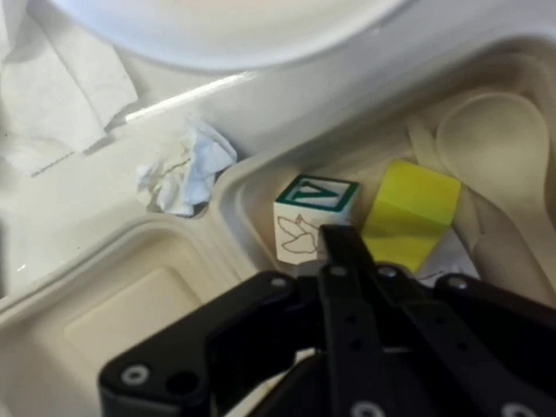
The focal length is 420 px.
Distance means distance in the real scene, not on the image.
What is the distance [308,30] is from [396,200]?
115 millimetres

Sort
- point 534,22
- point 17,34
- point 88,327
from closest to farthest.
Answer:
1. point 534,22
2. point 17,34
3. point 88,327

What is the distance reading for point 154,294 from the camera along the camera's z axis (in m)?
0.242

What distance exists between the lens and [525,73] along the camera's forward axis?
0.535 ft

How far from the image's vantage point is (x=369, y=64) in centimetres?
17.4

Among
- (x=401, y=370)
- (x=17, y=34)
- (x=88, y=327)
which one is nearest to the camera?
(x=401, y=370)

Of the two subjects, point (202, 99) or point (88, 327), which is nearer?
point (202, 99)

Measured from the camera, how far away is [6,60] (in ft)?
0.663

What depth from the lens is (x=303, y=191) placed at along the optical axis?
0.605ft

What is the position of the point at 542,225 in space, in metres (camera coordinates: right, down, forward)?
(0.109, 0.007, 0.181)

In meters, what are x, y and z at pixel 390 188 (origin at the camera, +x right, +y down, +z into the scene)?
(0.046, -0.008, 0.176)

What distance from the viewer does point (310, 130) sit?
0.631 ft

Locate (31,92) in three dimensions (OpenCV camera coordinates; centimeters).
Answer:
(-12.4, -5.9, 20.9)

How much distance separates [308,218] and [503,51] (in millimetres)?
95

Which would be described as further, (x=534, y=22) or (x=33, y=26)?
(x=33, y=26)

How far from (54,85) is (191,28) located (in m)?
0.157

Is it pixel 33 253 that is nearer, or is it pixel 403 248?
pixel 403 248

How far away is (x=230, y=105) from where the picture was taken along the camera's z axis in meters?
0.195

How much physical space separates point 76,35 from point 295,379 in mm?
183

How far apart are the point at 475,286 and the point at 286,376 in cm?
6.2

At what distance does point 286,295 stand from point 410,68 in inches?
4.31

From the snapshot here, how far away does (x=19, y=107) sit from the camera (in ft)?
0.704

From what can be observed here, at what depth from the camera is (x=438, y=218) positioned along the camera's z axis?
0.558 feet
